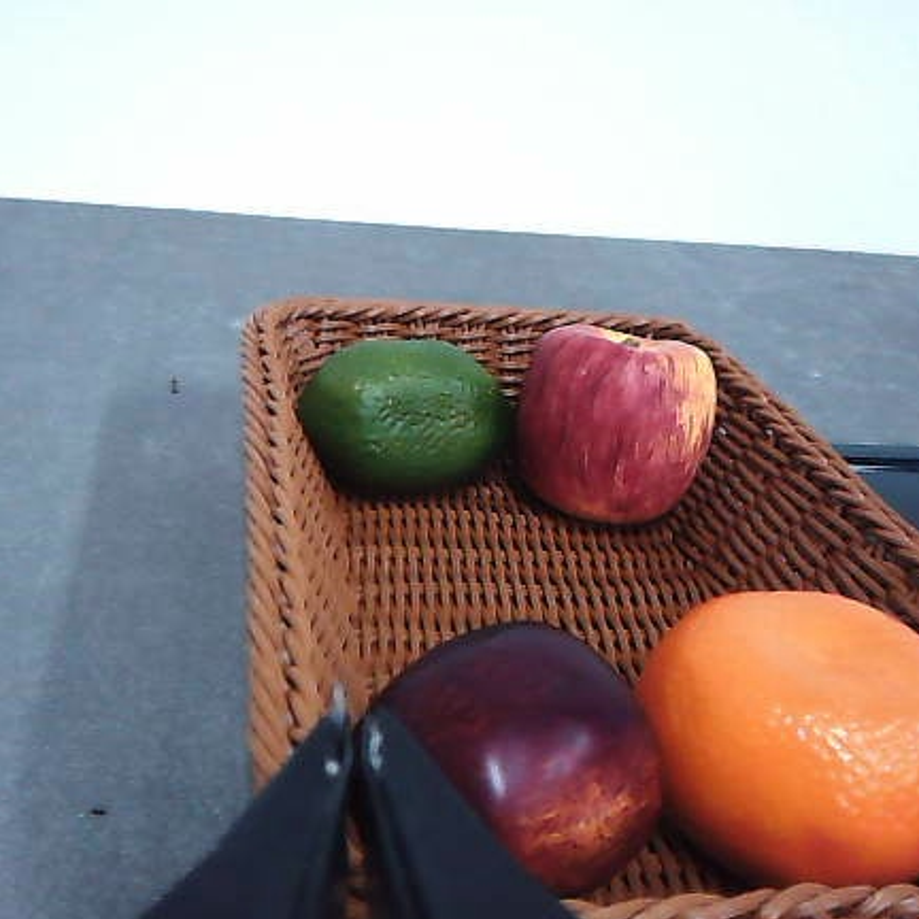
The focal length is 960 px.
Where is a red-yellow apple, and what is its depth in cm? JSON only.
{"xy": [615, 405], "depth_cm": 33.2}
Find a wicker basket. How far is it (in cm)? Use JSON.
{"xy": [360, 583], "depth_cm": 32.8}
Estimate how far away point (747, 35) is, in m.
0.672
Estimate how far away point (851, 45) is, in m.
0.682
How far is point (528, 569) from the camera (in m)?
0.346
